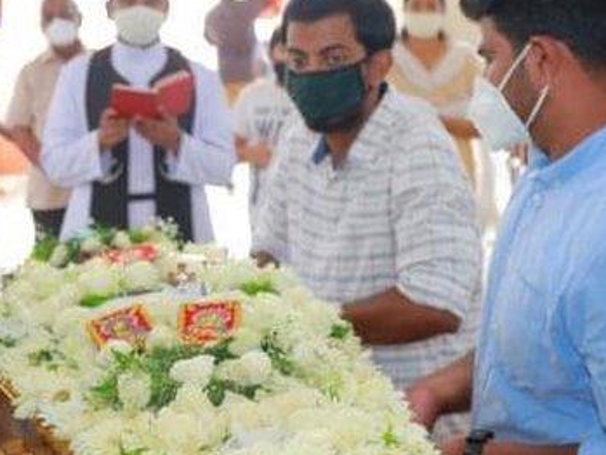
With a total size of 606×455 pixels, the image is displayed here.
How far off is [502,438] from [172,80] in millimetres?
3298

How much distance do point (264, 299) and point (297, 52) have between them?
4.19ft

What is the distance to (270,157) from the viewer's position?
7.92 meters

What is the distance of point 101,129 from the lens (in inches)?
242

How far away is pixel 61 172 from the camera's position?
620cm

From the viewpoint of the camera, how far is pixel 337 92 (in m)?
4.22

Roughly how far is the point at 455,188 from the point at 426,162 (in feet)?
0.31

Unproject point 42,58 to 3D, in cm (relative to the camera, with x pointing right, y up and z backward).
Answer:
(-144, 93, -918)

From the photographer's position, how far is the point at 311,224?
4.41 meters

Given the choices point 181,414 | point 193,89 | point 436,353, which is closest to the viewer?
point 181,414

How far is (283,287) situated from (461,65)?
23.9ft

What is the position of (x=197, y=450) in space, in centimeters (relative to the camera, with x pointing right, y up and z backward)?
(-16, -33, -250)

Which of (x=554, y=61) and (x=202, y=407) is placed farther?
(x=554, y=61)

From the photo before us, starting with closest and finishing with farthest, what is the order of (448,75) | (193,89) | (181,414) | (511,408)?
(181,414), (511,408), (193,89), (448,75)

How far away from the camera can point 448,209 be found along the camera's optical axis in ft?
13.3

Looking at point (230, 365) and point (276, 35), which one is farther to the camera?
point (276, 35)

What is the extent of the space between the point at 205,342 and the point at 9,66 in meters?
15.8

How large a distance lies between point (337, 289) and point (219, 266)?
0.63 m

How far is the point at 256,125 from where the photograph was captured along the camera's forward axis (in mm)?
8399

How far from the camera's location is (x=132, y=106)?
6.04 m

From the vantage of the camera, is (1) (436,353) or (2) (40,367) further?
(1) (436,353)

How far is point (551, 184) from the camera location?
3.18 metres

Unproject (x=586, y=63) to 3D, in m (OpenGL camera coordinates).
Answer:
(0.53, 0.31, -3.19)
